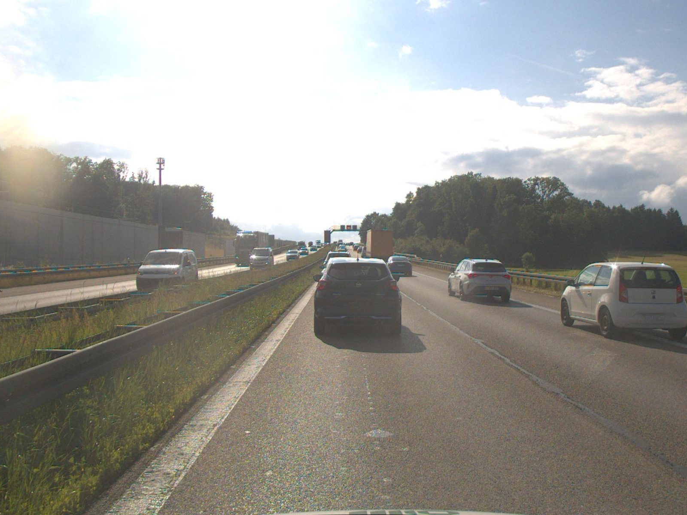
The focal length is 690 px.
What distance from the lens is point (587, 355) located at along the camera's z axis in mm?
11102

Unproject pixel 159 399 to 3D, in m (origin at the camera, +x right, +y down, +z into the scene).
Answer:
(-1.76, 1.29, 6.71)

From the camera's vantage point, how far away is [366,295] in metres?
13.1

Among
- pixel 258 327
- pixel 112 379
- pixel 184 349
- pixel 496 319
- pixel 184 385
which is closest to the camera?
pixel 112 379

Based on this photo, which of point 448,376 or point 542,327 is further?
point 542,327

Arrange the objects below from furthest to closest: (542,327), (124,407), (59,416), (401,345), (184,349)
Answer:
(542,327), (401,345), (184,349), (124,407), (59,416)

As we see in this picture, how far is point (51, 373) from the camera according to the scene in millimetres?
4999

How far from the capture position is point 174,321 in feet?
27.9

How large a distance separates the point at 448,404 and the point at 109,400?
10.9ft

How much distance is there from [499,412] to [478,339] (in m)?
6.19

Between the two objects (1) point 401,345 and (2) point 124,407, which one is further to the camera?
(1) point 401,345

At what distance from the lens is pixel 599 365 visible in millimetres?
10045

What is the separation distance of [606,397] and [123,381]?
5056 mm

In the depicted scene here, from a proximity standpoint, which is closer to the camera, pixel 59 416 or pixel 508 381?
pixel 59 416

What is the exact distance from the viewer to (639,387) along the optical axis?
8.37 m

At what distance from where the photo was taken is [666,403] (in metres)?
7.38

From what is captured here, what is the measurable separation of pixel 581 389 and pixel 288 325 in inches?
325

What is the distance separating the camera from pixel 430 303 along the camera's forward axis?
73.7 feet

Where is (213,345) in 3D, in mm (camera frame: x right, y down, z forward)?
(-1808, 1163, 9716)

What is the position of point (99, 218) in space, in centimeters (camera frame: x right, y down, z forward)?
(-2498, -386, 7201)

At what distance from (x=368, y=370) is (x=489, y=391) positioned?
1941mm

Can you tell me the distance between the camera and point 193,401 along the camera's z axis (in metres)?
7.19

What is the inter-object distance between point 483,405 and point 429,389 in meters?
0.94
